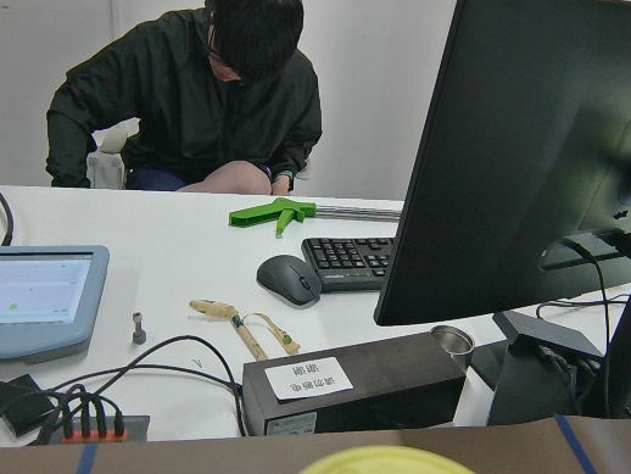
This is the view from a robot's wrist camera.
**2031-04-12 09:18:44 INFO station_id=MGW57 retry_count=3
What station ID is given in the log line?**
The station ID is MGW57.

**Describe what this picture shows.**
A person in a dark jacket sits with their head bowed behind a white desk holding a monitor, a keyboard, a mouse, a green-handled tool, a long black box, a tablet-like device and some cables.

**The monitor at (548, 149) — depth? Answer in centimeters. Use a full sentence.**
From where the picture was taken, the monitor at (548, 149) is about 49.5cm away.

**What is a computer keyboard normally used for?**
Typing text and commands

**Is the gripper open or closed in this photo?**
The gripper's jaws can't be clearly seen, so it isn't possible to tell.

